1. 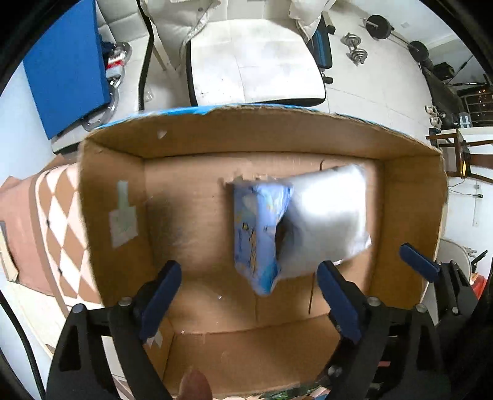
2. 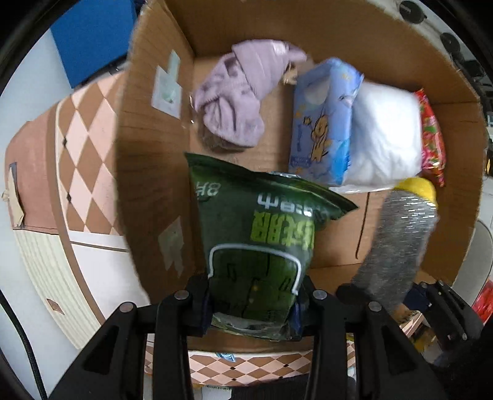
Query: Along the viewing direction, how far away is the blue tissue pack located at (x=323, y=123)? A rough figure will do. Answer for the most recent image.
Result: 112 mm
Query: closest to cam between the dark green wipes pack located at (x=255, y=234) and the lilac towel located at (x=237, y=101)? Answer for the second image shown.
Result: The dark green wipes pack
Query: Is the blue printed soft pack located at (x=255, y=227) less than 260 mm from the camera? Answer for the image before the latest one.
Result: Yes
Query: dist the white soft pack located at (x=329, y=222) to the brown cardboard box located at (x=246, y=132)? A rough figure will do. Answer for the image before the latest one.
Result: 106 mm
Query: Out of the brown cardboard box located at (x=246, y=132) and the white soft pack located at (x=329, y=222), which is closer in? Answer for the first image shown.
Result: The brown cardboard box
